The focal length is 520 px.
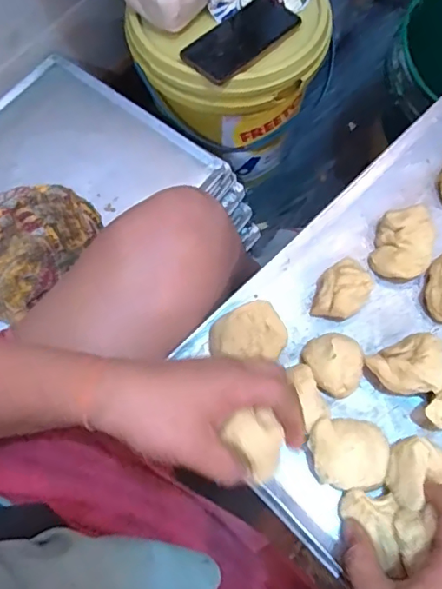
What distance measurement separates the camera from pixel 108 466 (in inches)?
15.98

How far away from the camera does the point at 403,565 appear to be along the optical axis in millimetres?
353

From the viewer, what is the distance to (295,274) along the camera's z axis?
46.3 cm

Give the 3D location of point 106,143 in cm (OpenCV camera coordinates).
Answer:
(-16.4, -21.6, 74.5)

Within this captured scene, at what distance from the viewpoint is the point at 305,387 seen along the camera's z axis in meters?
0.399

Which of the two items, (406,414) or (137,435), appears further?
(406,414)

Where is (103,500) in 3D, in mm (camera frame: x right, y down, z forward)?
(-87, 154, 402)

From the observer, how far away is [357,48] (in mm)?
1056

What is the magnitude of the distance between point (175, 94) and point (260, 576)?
58.9cm

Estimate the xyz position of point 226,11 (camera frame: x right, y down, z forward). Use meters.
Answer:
(0.007, -0.392, 0.709)

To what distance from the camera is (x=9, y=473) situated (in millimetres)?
379

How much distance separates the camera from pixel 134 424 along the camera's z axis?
30.7 cm

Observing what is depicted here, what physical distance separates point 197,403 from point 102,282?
151 millimetres

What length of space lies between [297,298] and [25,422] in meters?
0.239

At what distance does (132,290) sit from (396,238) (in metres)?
0.228

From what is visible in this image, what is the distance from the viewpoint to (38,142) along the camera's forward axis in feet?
2.451

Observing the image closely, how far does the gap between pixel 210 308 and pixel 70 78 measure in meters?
0.525

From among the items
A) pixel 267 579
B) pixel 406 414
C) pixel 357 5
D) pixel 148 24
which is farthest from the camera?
pixel 357 5

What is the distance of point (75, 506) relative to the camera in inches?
15.43

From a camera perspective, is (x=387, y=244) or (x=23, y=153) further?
(x=23, y=153)

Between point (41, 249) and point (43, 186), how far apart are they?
0.301ft

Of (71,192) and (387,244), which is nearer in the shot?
(387,244)

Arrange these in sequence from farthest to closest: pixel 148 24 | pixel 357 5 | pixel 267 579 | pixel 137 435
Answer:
pixel 357 5 → pixel 148 24 → pixel 267 579 → pixel 137 435
